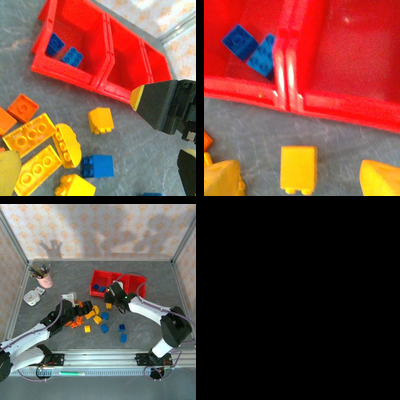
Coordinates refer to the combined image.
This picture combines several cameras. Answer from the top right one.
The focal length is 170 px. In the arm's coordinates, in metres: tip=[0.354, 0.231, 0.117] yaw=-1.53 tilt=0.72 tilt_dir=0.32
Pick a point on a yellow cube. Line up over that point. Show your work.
Yellow cube: at (298, 169)
Where the gripper would land: (320, 157)
Offset right in the picture ≈ -0.018 m
Offset up in the picture ≈ -0.010 m
Picture right, in the arm's axes = (cos(yaw), sin(yaw)) = (cos(-1.53), sin(-1.53)) = (0.041, -0.999)
Picture up, in the arm's axes = (-sin(yaw), cos(yaw)) = (0.999, 0.041)
Move = offset right × picture right + offset up × picture up = -0.018 × (0.041, -0.999) + (-0.010) × (0.999, 0.041) = (-0.011, 0.018) m
Target = tip + move = (0.354, 0.231) + (-0.011, 0.018) = (0.343, 0.249) m
Distance to move = √((-0.011)² + 0.018²) = 0.021 m
Lined up before moving (within 0.02 m)? 0.021 ≥ 0.02, so no
